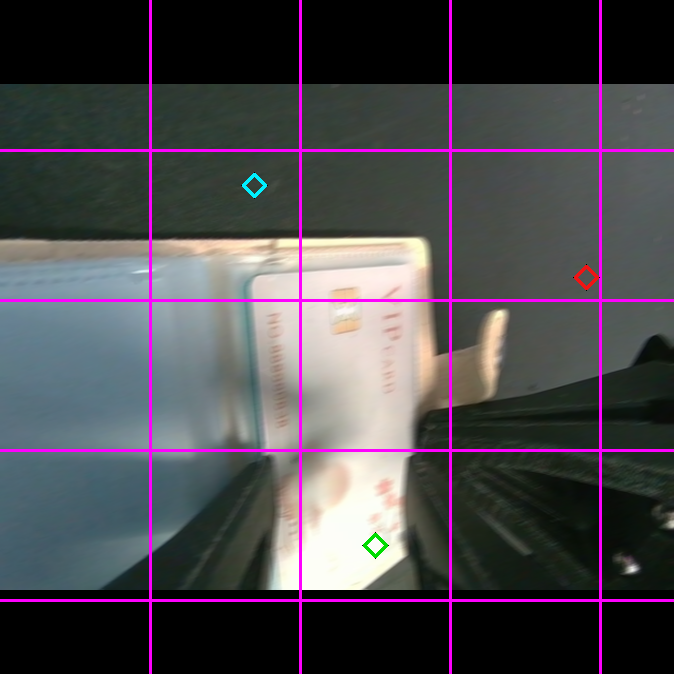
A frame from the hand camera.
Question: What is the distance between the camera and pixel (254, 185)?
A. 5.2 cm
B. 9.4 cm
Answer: B. 9.4 cm

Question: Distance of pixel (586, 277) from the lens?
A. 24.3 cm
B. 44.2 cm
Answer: A. 24.3 cm

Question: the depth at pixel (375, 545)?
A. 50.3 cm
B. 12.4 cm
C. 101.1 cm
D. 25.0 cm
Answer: B. 12.4 cm

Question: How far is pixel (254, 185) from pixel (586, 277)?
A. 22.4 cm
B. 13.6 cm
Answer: A. 22.4 cm

